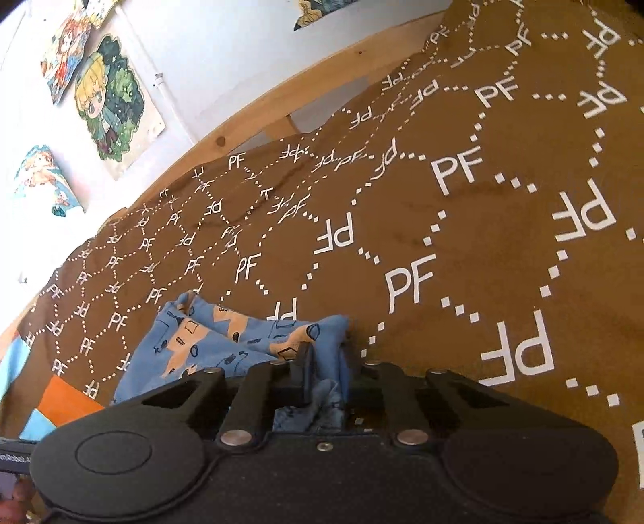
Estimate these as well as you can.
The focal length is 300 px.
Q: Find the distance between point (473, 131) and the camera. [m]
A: Estimated at 0.151 m.
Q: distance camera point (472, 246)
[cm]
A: It's roughly 13.5 cm from the lens.
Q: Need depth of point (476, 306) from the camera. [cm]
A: About 12.2 cm from the camera.
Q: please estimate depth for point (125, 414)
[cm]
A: 5.5 cm or so.
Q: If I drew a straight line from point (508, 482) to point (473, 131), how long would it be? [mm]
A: Approximately 178 mm.
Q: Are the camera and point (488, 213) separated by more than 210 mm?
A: no
